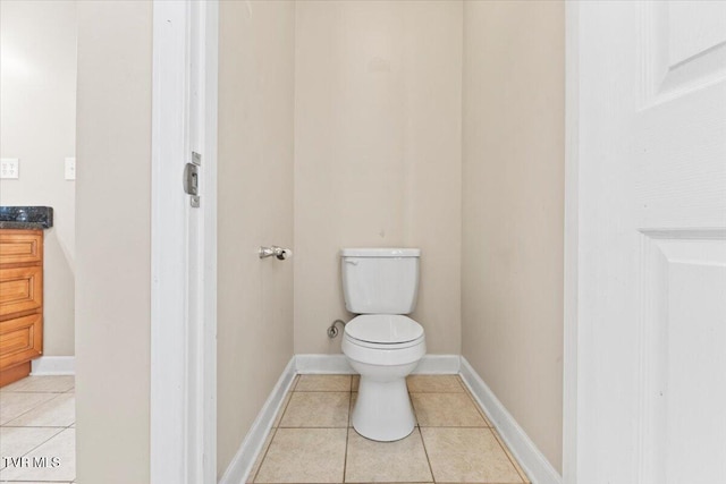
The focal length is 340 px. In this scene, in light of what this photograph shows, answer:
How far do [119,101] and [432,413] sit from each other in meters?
1.55

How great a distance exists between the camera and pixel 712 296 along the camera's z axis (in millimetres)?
440

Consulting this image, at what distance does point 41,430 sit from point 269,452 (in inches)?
36.5

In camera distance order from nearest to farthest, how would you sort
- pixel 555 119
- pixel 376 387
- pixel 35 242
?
pixel 555 119
pixel 376 387
pixel 35 242

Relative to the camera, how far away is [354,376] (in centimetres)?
189

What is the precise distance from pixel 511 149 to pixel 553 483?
1.09 meters

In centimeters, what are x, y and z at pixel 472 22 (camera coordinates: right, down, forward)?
(57, -115, 177)

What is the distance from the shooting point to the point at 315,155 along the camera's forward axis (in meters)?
1.97

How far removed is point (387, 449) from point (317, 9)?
2.24 metres

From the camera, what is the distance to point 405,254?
5.93ft

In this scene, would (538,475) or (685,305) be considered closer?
(685,305)

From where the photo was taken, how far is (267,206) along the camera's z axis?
1.39 m

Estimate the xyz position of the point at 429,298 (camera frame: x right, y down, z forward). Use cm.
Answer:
(38, 33, 197)

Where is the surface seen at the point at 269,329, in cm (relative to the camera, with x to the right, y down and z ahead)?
(-39, 37, 142)

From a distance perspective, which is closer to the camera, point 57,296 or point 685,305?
point 685,305

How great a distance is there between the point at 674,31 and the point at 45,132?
2.69m

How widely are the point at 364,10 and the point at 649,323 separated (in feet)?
6.80

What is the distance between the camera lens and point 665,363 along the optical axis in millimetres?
497

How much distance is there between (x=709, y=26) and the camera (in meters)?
0.44

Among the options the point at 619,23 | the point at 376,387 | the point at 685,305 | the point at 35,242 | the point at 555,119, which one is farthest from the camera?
the point at 35,242

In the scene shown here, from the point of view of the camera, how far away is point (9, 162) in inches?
75.4

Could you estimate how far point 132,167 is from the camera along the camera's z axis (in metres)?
0.64

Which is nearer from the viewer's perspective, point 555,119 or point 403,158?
point 555,119
